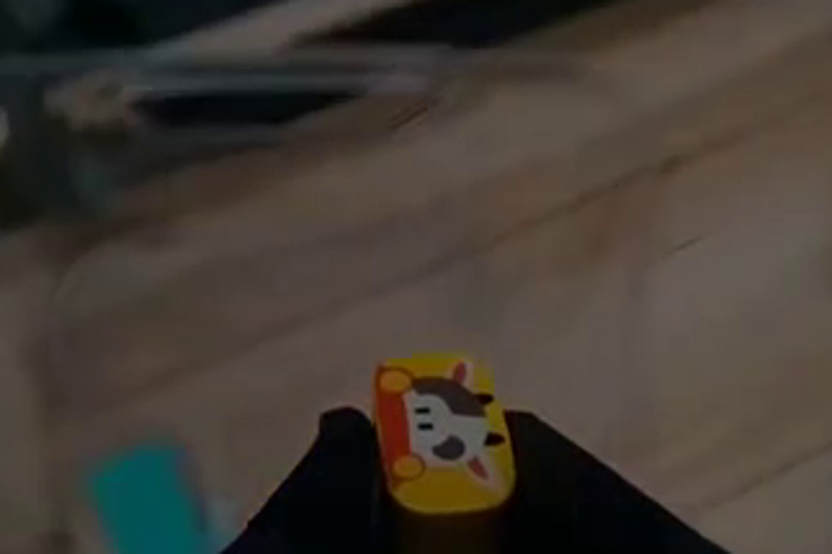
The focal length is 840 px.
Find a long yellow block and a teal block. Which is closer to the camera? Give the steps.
Long yellow block: pixel (434, 519), depth ~ 8.1 cm
Teal block: pixel (145, 519), depth ~ 25.1 cm
Depths: 8.1 < 25.1
Closer to the camera: long yellow block
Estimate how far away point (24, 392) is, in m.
0.266
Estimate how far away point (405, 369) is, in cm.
10.4
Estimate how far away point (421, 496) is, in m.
0.083
